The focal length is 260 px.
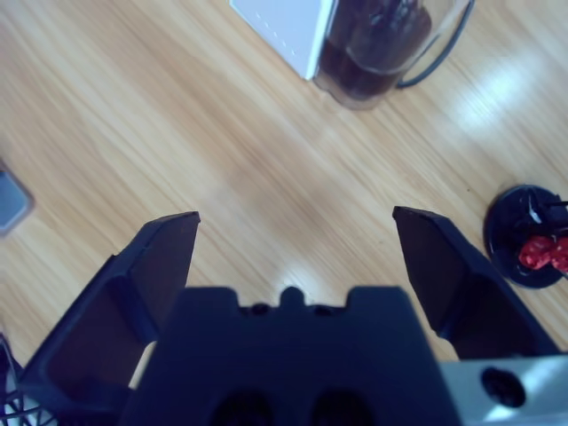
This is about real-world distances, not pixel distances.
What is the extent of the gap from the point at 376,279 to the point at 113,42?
0.35 m

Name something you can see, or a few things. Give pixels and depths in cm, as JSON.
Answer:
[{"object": "capsule stand", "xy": [527, 236], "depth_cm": 25.9}]

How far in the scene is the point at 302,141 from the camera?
0.874 ft

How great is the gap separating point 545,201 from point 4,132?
54.7 cm

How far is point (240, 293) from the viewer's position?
0.821 ft

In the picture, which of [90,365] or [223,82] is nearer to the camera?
[90,365]

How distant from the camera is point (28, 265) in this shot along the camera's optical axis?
0.764ft

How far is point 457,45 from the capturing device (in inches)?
11.47

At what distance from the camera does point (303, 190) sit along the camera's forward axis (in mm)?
263

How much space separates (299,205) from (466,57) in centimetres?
25.5

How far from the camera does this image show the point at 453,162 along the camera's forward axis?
281 millimetres

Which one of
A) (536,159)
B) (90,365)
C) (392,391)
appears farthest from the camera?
(536,159)

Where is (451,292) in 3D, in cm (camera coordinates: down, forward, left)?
(2.1, 8.2, -5.0)

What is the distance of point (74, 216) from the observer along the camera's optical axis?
24.0 cm

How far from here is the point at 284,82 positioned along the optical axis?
0.27 metres

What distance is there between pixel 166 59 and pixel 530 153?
402 millimetres

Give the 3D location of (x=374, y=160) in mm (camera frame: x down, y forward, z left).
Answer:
(-68, 273, -86)

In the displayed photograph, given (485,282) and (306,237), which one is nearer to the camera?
(485,282)
